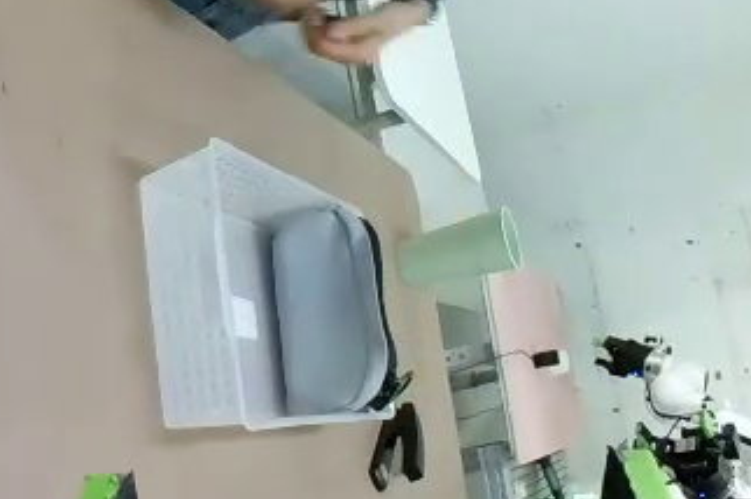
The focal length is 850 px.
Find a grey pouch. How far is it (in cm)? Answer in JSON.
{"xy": [325, 248], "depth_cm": 77.7}
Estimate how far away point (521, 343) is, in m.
2.175
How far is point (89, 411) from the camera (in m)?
0.530
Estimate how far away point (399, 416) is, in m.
0.973
